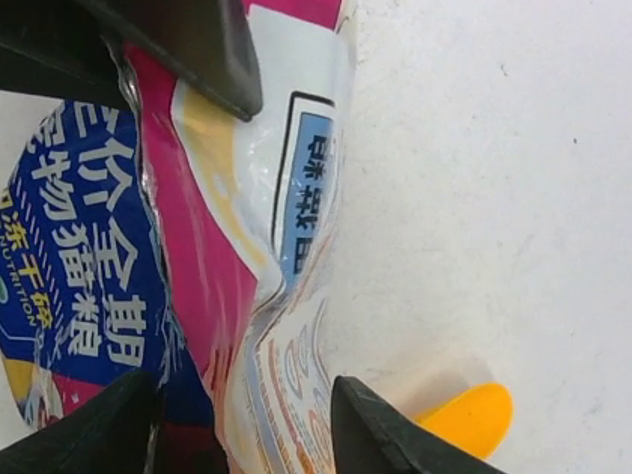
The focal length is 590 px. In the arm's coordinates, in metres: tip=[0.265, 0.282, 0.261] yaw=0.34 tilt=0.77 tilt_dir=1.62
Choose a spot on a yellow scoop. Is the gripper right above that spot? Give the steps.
Yellow scoop: pixel (474, 417)
Where the gripper would land: (143, 283)
Error right in the picture ≈ 0.227 m
Error up in the picture ≈ -0.096 m
Picture right, in the arm's axes = (cos(yaw), sin(yaw)) = (cos(0.34), sin(0.34)) = (0.943, 0.333)
Picture up, in the arm's axes = (-sin(yaw), cos(yaw)) = (-0.333, 0.943)
Move = error right × picture right + error up × picture up = 0.227 × (0.943, 0.333) + (-0.096) × (-0.333, 0.943) = (0.246, -0.015) m
Target = tip + move = (0.265, 0.282) + (0.246, -0.015) = (0.511, 0.267) m
Distance to move = √(0.246² + (-0.015)²) = 0.246 m
Lined up (within 0.02 m)? 0.246 ≥ 0.02, so no
